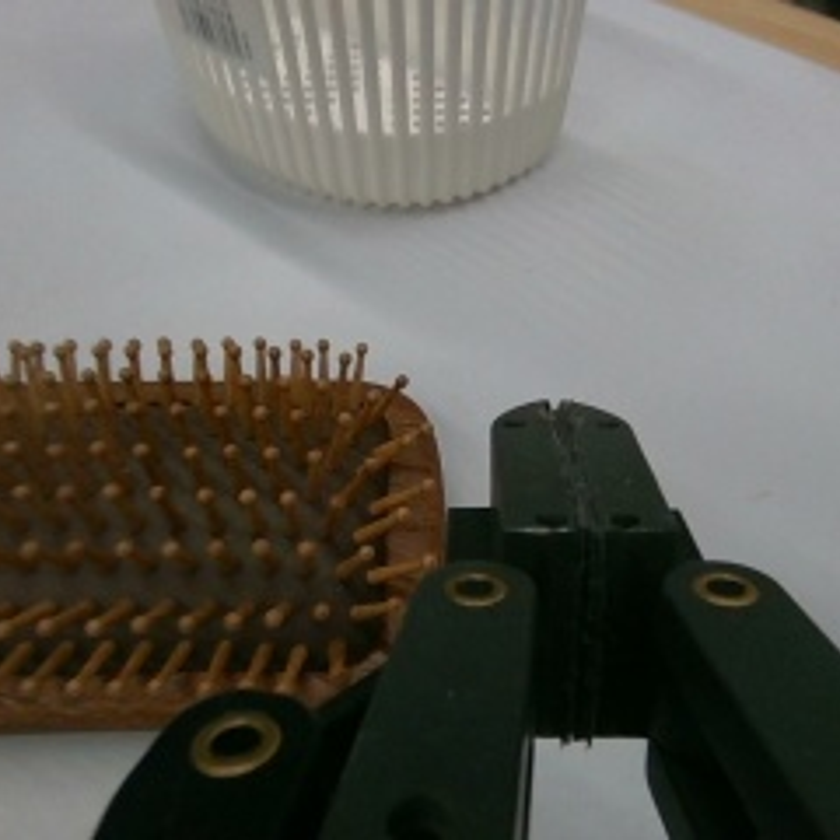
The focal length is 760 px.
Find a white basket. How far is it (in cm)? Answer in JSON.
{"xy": [390, 99], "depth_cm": 22.0}
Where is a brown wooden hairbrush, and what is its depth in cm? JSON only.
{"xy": [110, 544], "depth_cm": 16.3}
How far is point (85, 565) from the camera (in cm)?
16.0
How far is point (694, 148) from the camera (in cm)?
28.6
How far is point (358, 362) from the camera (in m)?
0.203
